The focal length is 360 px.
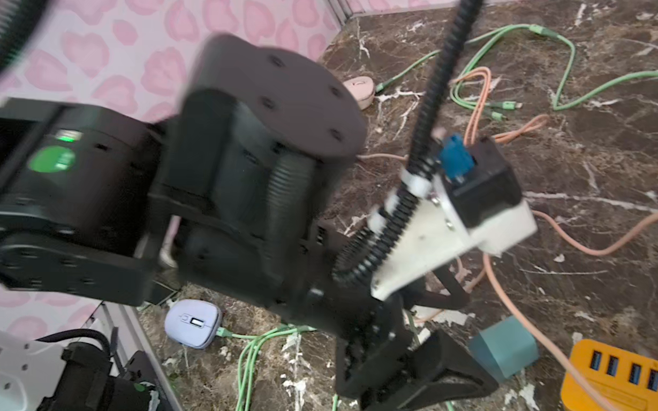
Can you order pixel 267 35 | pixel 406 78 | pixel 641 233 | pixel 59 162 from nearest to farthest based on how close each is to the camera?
pixel 59 162, pixel 641 233, pixel 406 78, pixel 267 35

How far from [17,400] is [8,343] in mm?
51

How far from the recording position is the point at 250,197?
14.4 centimetres

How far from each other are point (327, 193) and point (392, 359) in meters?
0.097

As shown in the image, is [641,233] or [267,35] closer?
[641,233]

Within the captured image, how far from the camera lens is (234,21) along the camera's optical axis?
2.466ft

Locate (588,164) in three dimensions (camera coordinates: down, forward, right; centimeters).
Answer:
(-3.8, 33.9, 25.6)

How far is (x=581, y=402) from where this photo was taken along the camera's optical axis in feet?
0.723

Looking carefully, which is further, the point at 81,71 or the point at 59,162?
the point at 81,71

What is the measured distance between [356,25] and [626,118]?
0.561 meters

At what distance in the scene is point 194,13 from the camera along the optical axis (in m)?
0.708

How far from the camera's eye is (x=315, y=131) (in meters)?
0.134

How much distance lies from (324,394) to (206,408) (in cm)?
17.2

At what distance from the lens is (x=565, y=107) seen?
38.5 cm

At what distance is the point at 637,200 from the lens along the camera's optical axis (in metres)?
0.297

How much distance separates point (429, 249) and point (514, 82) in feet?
1.202

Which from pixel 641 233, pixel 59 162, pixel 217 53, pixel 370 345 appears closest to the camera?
pixel 217 53

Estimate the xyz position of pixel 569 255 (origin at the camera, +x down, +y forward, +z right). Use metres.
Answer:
(0.041, 0.303, 0.215)

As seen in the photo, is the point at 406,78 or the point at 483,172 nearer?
the point at 483,172

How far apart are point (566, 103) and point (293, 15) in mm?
610

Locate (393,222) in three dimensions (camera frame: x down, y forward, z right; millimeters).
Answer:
(7, 156, 29)

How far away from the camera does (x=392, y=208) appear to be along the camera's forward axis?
0.525 feet

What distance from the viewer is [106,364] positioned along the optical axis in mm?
444
